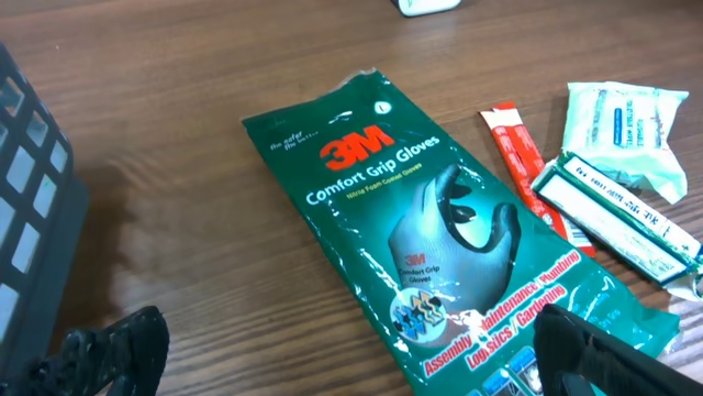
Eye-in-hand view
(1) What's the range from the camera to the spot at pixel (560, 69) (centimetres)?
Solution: About 36.2 centimetres
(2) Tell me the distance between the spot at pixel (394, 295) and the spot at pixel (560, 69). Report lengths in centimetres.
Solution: About 30.8 centimetres
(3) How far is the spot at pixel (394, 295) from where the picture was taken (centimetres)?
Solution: About 20.7 centimetres
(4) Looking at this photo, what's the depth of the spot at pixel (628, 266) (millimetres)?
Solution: About 225 millimetres
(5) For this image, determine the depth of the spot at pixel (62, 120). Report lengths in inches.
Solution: About 13.2 inches
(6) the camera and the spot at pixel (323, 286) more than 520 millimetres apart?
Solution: No
